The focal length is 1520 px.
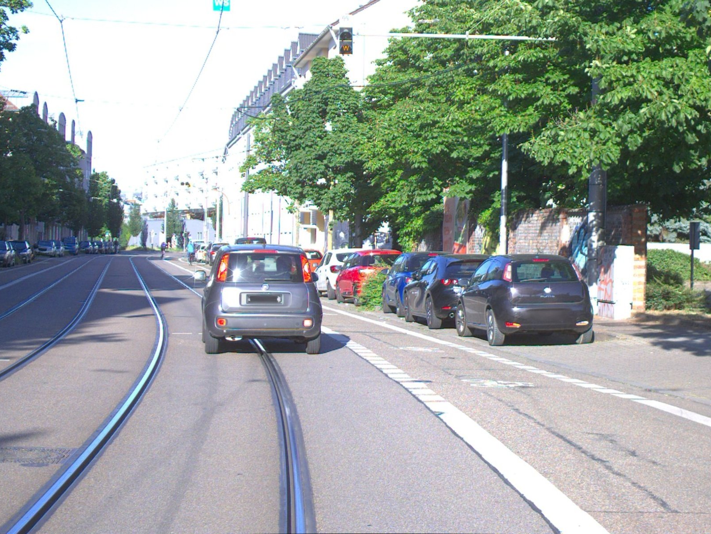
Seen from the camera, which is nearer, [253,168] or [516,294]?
[516,294]

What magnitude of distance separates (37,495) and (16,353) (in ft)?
37.1

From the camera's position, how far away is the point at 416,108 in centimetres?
5022

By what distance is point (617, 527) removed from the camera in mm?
8171

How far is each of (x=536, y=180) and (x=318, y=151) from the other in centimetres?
1290

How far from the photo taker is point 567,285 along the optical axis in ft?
80.2

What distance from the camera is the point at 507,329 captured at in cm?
2451

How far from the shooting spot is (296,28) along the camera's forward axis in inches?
1176

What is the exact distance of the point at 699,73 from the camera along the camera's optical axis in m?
24.5

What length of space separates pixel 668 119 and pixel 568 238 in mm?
10508

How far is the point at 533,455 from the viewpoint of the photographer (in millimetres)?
11039

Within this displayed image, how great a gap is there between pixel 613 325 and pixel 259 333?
32.5ft

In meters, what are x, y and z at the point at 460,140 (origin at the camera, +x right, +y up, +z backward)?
(2.72, 3.27, -39.51)

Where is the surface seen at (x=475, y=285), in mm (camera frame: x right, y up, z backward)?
(2104, -320, -26666)

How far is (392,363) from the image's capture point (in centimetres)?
1977

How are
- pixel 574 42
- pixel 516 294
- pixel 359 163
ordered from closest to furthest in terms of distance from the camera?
pixel 516 294 < pixel 574 42 < pixel 359 163

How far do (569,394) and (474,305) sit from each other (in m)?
11.2

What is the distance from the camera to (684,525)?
8.29 meters

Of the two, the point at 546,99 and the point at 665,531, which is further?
the point at 546,99

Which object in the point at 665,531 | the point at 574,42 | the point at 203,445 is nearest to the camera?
the point at 665,531

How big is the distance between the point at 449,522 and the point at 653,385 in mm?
10089

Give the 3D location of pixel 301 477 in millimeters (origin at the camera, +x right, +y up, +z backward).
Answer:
(-372, -1426, -10425)

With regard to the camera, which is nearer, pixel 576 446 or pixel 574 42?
pixel 576 446
